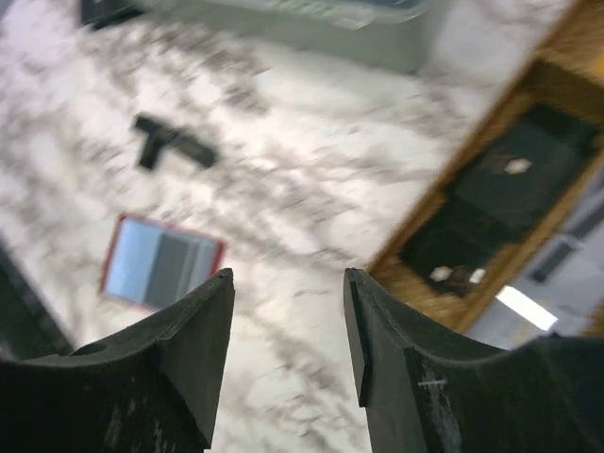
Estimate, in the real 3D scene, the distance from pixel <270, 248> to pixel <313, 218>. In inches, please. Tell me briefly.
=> The 3D distance between pixel <270, 248> and pixel <313, 218> comes to 2 inches.
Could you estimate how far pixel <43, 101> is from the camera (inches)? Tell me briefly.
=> The camera sees pixel <43, 101> at a depth of 22 inches.
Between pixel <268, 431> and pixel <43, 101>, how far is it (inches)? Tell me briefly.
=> Measured in 3D, the distance from pixel <43, 101> to pixel <268, 431> is 22 inches.
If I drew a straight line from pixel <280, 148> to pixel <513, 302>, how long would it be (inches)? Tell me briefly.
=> Measured point to point, pixel <280, 148> and pixel <513, 302> are 11 inches apart.
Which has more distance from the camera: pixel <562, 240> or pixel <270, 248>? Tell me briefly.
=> Comparing pixel <270, 248> with pixel <562, 240>, the object at greater depth is pixel <270, 248>.
